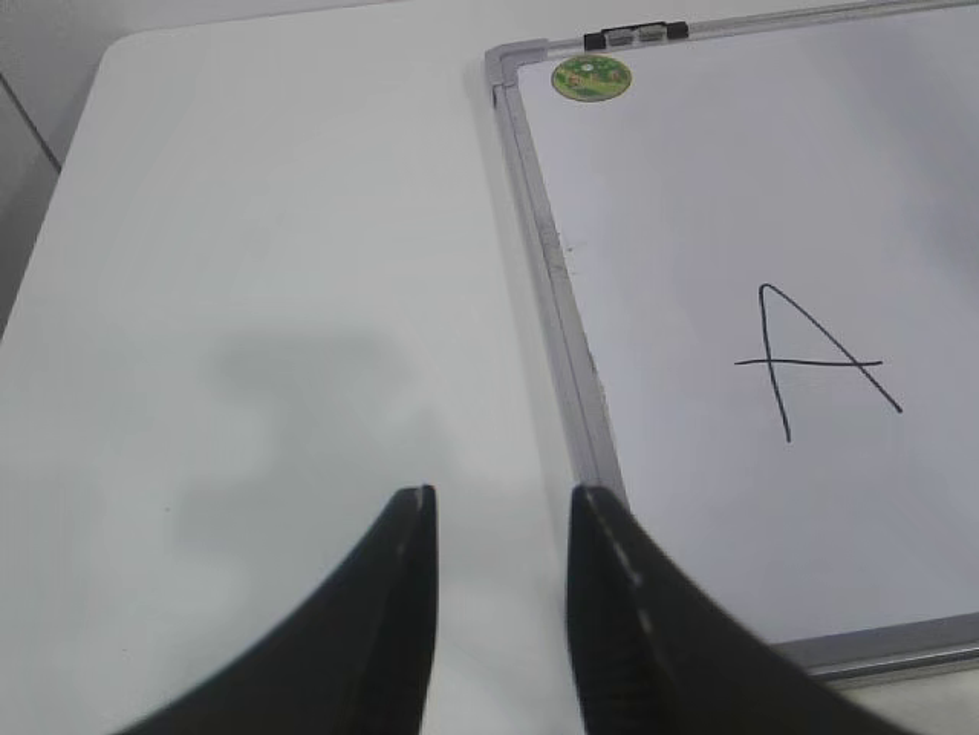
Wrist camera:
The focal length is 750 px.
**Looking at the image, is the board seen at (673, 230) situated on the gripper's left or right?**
Right

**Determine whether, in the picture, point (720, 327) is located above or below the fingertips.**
Above

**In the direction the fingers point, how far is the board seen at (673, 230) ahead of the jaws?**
11.5 inches

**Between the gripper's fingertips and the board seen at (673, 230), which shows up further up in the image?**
The board seen at (673, 230)

